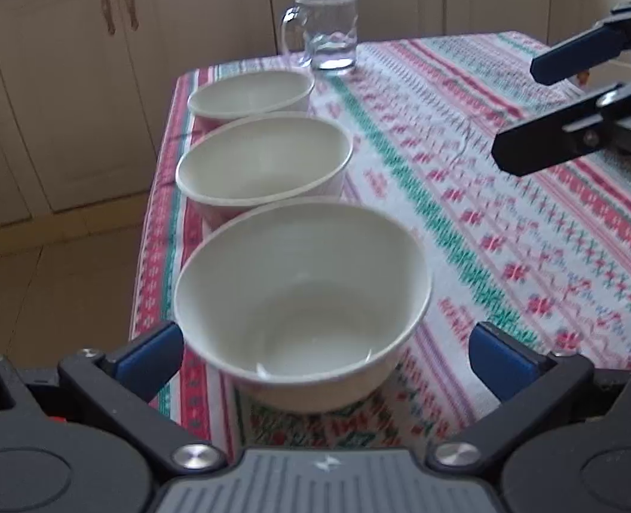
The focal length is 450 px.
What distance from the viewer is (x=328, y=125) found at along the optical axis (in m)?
0.29

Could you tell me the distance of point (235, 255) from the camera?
21.5cm

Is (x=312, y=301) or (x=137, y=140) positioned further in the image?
(x=137, y=140)

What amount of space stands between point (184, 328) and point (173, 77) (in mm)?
1029

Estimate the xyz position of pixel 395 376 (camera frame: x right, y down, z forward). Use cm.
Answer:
(3.7, 5.6, 20.1)

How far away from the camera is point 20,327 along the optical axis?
98.7 centimetres

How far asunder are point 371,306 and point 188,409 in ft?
0.34

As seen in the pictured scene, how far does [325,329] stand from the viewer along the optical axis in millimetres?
224

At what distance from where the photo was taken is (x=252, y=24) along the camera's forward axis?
983mm

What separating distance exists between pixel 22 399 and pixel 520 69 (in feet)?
1.99

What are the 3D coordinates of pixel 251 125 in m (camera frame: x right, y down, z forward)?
(-0.046, -0.093, 0.308)

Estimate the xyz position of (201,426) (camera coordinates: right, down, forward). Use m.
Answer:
(-0.052, 0.079, 0.190)

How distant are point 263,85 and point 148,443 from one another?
1.266 feet

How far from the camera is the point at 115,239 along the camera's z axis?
1.23 meters

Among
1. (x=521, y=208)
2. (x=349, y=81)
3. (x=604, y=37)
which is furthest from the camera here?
(x=349, y=81)

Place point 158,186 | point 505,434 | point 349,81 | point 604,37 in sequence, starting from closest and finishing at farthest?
point 505,434 < point 604,37 < point 158,186 < point 349,81

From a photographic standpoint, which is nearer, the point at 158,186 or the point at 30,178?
the point at 158,186

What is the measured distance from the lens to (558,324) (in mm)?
208

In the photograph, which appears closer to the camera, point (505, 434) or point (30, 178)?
point (505, 434)

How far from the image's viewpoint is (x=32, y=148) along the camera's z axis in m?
1.04

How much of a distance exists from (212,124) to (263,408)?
0.22 m

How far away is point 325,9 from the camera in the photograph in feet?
1.53

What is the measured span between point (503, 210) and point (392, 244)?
0.12 m
